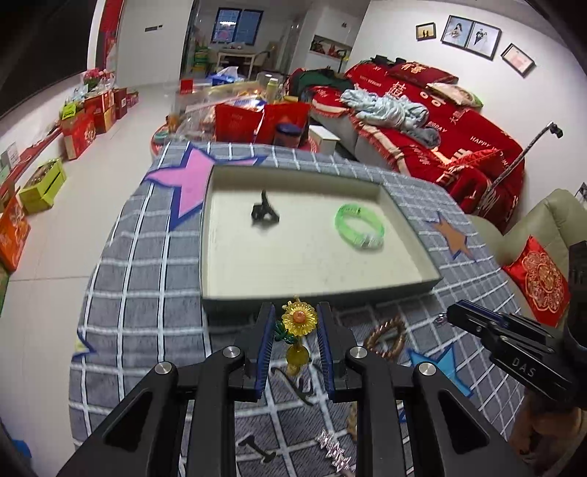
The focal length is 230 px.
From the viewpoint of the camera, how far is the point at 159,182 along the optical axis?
28.7 cm

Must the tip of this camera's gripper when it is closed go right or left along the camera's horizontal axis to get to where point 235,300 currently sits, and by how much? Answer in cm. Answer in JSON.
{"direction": "left", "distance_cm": 4.8}

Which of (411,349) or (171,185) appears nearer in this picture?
(411,349)

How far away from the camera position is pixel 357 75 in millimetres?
2141

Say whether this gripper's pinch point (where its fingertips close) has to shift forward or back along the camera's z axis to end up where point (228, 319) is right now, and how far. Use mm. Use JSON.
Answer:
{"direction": "forward", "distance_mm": 62}

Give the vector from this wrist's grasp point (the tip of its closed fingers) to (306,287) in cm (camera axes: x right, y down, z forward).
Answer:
(1.1, 0.3, 10.5)

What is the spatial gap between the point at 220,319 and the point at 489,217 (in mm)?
1497

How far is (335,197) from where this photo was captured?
14.16 inches

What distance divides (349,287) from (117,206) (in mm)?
1259

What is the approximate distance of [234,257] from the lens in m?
0.24

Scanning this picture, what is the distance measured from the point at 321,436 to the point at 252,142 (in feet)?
2.46

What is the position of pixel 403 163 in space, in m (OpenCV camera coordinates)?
(0.607, -0.497, 1.118)

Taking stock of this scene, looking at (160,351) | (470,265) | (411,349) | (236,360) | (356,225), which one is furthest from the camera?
(470,265)

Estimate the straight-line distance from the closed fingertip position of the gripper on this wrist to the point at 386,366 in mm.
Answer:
72

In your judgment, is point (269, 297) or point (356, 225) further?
point (356, 225)

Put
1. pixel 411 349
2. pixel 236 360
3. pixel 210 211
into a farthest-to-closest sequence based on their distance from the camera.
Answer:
pixel 210 211, pixel 411 349, pixel 236 360

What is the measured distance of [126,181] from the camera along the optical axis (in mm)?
1062

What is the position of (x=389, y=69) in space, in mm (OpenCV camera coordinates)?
(1002, -1942, 1688)

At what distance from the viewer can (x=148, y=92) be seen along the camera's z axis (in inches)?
95.76

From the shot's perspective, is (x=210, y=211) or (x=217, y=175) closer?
(x=210, y=211)

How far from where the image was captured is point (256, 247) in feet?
0.83

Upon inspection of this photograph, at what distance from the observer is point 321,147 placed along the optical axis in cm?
163.7

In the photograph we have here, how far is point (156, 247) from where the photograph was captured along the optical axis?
0.718 feet

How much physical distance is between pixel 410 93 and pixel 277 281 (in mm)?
2280

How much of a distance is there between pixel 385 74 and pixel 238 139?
225.0cm

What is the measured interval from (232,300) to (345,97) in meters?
1.91

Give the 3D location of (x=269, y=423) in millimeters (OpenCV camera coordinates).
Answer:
(-22, 137, 141)
